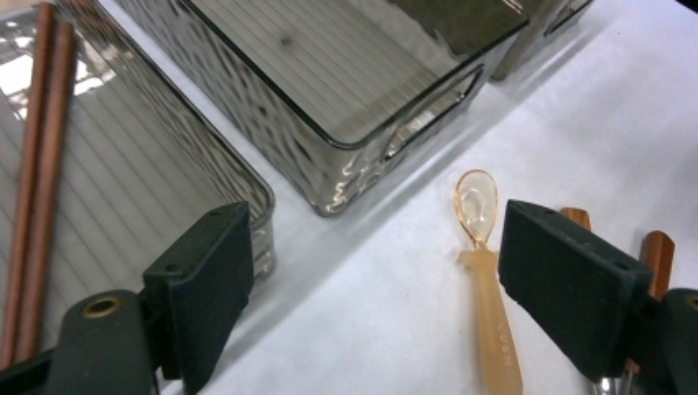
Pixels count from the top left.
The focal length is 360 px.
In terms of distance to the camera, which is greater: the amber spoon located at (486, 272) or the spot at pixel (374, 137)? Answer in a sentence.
In this photo, of the amber spoon located at (486, 272) and the spot at pixel (374, 137), the more distant one is the amber spoon located at (486, 272).

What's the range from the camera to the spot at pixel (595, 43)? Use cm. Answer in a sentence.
The spot at pixel (595, 43) appears at a camera distance of 33.1 cm.

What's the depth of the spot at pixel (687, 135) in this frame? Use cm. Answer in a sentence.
The z-distance from the camera to the spot at pixel (687, 135) is 29.4 cm.

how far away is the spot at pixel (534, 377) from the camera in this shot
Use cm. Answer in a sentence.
The estimated depth of the spot at pixel (534, 377) from the camera is 19.0 cm.

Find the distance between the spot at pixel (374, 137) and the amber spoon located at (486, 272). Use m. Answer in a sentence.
The 3D distance between the spot at pixel (374, 137) and the amber spoon located at (486, 272) comes to 0.110 m.

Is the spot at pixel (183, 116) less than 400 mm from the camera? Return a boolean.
True

